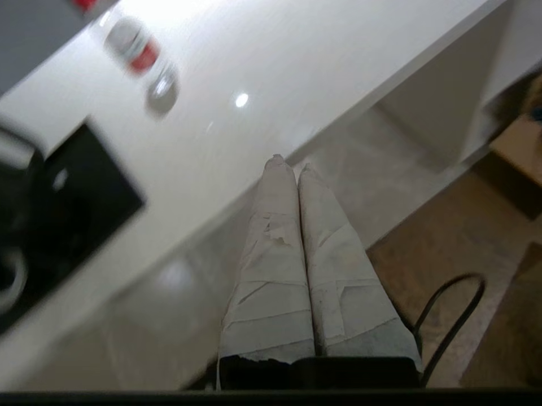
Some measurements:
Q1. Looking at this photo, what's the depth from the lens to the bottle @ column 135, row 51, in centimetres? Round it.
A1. 57 cm.

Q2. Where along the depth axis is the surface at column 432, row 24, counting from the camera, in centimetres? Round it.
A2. 54 cm.

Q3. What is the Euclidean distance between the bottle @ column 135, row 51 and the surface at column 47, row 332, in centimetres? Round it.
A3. 47 cm.

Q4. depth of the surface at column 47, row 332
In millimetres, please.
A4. 558 mm.

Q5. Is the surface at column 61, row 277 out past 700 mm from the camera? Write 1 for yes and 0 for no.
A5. 0

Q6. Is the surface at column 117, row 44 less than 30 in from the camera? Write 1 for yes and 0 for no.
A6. 1

